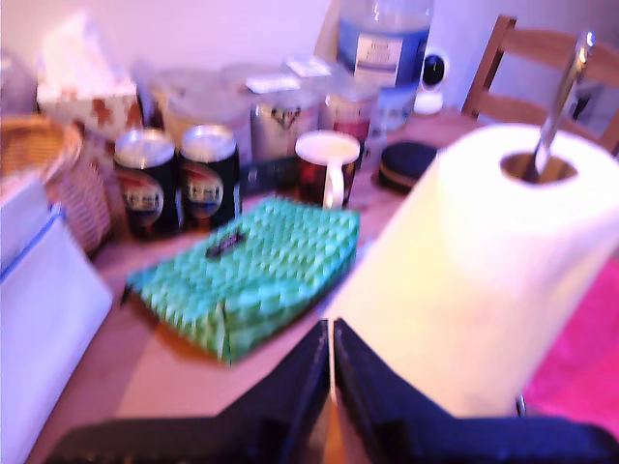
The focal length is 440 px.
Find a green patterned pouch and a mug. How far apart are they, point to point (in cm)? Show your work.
Green patterned pouch: at (276, 268), depth ≈ 44.4 cm
Mug: at (327, 154), depth ≈ 54.3 cm
Offset across the image ≈ 14.6 cm
Depth offset = 54.3 − 44.4 = 9.9 cm
Total distance = √(offset across the image² + depth offset²) = √(14.6² + 9.9²) = 17.6 cm
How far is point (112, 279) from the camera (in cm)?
45.4
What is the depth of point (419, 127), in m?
0.823
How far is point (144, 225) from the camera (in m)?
0.483
